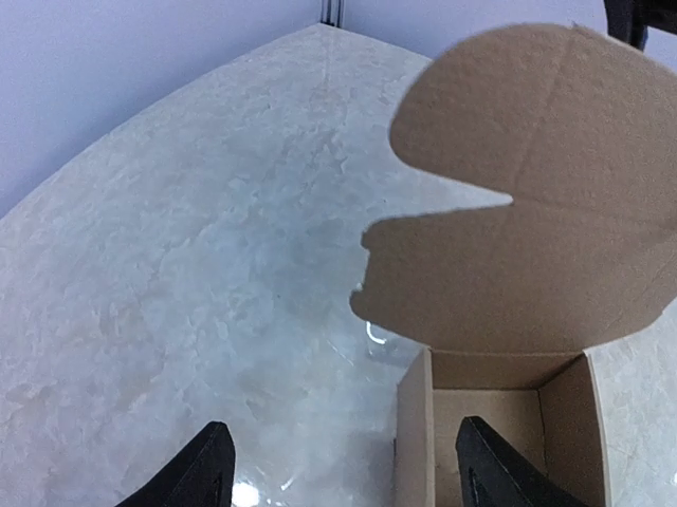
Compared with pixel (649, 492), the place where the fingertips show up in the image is higher.
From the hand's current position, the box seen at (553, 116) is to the right.
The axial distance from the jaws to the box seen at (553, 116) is 0.035 m.
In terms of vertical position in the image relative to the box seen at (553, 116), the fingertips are further down.
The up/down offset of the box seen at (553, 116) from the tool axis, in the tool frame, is 0.083 m up.
